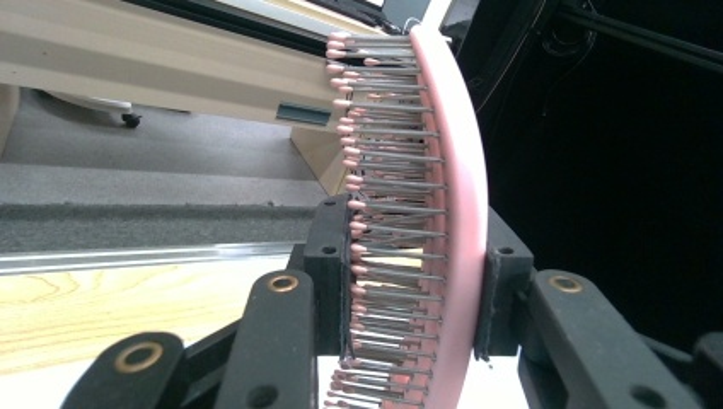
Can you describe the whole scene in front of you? A pink hairbrush with grey, pink-tipped bristles is held between the two dark jaws of the gripper. To the left are a beige panel, a grey floor and a light wood-grain surface. The area to the right is mostly black.
At what distance from the camera does the surface at <384, 87> appear? 93 mm.
Length of the straight line joining the surface at <705, 256> and the bristled pink hairbrush at pixel <427, 212>? 1182 mm.
Does the surface at <597, 304> lie farther from the camera than the bristled pink hairbrush at pixel <427, 212>? No.
How far from the surface at <614, 273> is the surface at <80, 329>? 1262 mm.
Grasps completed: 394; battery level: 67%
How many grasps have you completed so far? I have completed 394 grasps.
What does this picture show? It shows a gripper holding a pink hairbrush, with beige furniture and a grey floor in the background.
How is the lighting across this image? Bright at left, very dark at right.
